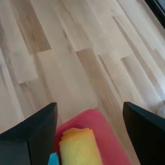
> How far would the fingers have to move in a straight line to touch the yellow rolled towel located at (79,146) in centimetres? Roughly is fine. Just the number.
11
